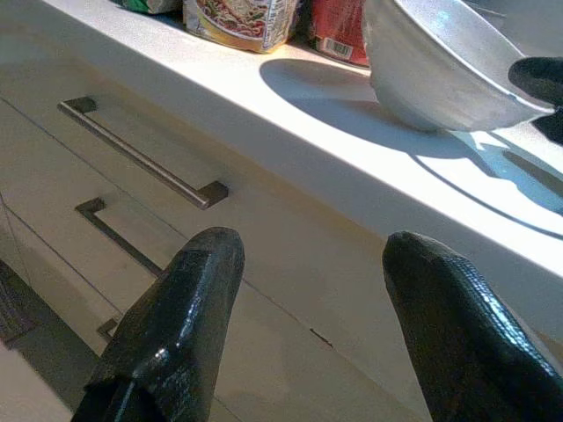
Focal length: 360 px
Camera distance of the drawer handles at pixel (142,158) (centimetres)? ~31.2 centimetres.
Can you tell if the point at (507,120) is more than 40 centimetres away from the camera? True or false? False.
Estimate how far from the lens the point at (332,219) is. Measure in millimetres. ~238 millimetres.
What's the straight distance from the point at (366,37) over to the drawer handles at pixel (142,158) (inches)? ~8.1 inches.
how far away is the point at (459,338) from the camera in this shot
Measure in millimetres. ~64 millimetres.
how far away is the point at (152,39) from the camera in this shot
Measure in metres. ~0.304 metres.
